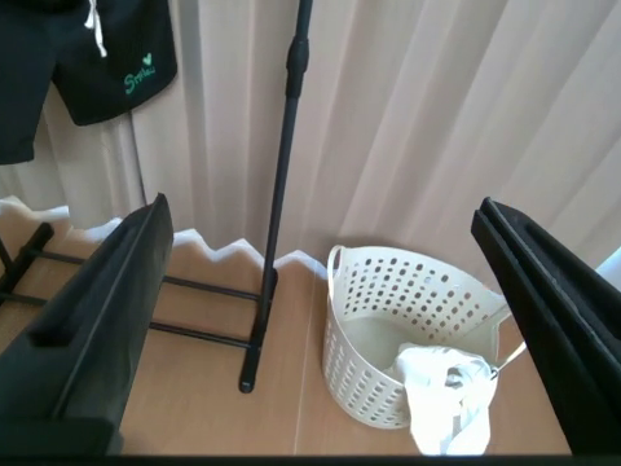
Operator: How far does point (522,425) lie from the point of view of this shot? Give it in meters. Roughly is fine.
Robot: Approximately 1.19 meters.
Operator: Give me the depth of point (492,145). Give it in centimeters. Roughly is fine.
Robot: Roughly 102 centimeters from the viewpoint.
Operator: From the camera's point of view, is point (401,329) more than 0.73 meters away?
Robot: yes
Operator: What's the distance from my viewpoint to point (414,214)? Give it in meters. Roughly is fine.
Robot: 1.21 meters from the camera.
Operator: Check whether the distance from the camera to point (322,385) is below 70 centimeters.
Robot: no
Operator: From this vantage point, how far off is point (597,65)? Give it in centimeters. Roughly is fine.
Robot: It's roughly 86 centimeters from the lens.
